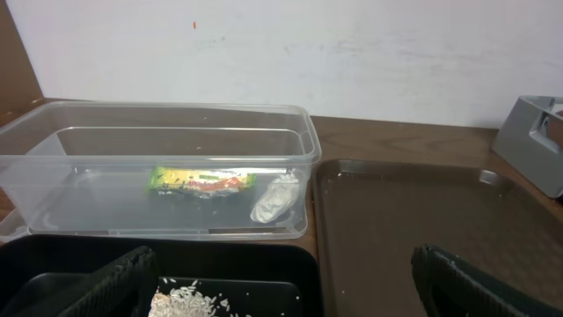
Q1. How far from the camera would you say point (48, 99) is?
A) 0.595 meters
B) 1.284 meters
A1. A

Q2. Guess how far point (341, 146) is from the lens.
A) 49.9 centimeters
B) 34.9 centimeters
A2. A

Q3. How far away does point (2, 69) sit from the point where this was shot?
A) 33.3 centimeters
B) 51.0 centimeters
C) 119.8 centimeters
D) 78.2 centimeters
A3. B

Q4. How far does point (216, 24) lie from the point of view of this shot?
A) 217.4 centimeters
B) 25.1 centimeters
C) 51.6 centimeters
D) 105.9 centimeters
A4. C

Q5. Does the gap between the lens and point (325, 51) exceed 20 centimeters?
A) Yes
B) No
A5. A

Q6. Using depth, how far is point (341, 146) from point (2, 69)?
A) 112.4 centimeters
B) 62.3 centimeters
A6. B

